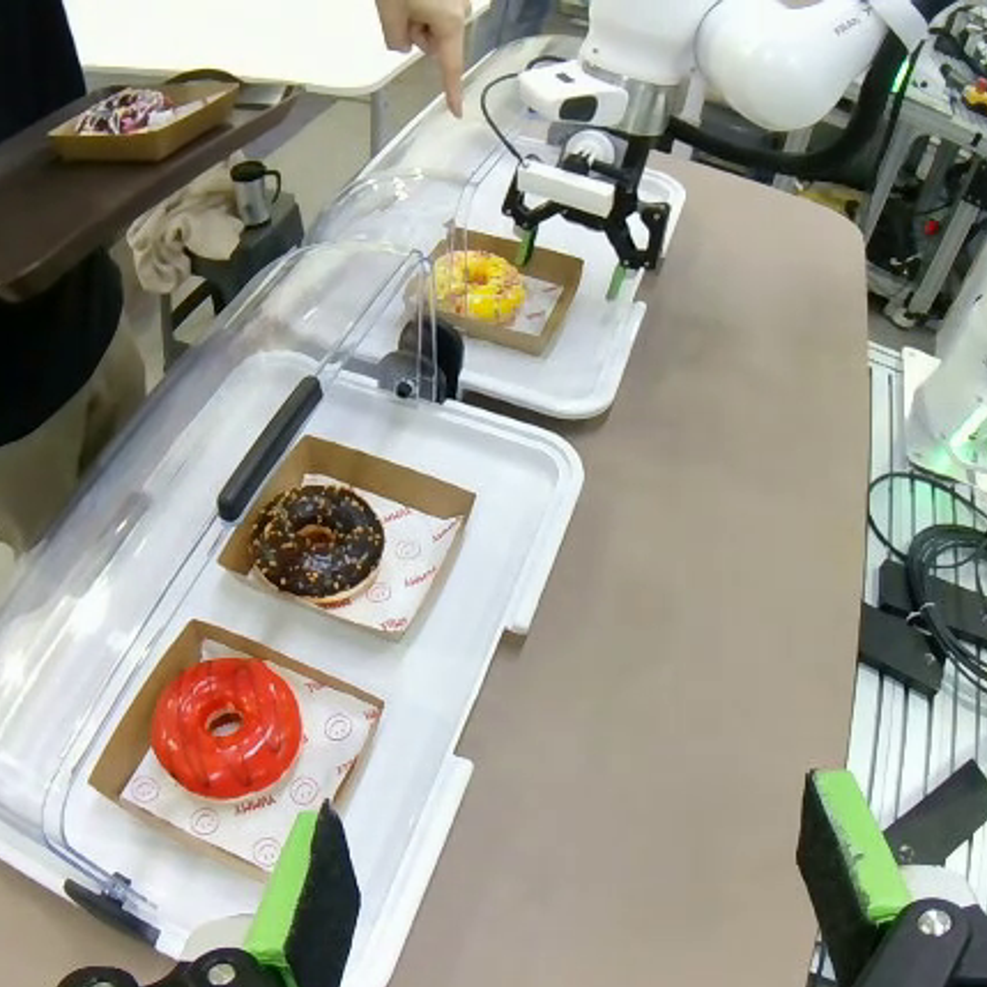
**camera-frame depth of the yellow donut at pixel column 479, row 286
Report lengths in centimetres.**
74.9cm

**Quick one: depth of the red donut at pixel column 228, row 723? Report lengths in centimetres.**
48.9cm

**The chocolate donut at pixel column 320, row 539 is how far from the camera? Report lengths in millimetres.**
570mm

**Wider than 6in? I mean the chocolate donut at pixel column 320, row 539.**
No

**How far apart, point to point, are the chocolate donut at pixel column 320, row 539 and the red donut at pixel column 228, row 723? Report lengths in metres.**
0.147m

